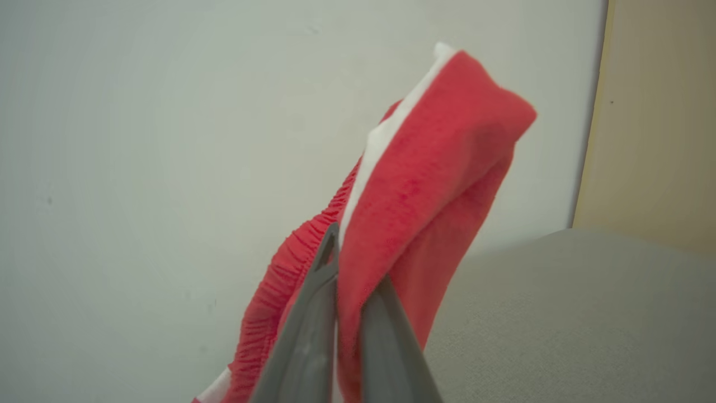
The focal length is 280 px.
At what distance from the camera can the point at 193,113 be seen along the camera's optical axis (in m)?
0.423

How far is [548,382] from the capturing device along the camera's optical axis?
0.307 meters

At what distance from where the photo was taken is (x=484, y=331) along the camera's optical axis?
0.392m

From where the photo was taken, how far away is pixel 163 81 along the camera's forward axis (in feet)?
1.297

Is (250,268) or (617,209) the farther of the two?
(617,209)

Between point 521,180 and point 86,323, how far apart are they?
925mm

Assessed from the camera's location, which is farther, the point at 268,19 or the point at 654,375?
the point at 268,19

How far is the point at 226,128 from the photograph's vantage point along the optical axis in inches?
17.59

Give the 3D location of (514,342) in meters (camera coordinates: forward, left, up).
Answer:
(0.367, -0.212, -0.164)

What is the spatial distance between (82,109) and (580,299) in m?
0.812

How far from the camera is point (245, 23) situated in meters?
0.410

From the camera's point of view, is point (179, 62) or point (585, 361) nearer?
point (585, 361)

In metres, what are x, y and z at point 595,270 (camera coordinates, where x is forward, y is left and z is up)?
(0.510, -0.455, -0.092)

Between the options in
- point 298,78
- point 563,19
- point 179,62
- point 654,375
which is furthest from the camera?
point 563,19

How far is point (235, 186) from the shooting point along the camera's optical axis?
0.478 metres

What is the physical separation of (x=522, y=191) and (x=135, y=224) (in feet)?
2.643

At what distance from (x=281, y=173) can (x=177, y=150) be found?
0.546 feet

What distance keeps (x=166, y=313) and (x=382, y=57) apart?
2.030 feet

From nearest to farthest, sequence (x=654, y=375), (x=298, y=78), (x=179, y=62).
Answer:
(x=654, y=375) → (x=179, y=62) → (x=298, y=78)

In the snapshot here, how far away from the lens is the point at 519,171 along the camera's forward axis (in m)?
0.647

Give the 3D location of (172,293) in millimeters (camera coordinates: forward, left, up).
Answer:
(482, 338, -127)

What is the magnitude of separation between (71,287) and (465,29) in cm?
84.6

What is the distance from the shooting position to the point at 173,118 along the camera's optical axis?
414mm
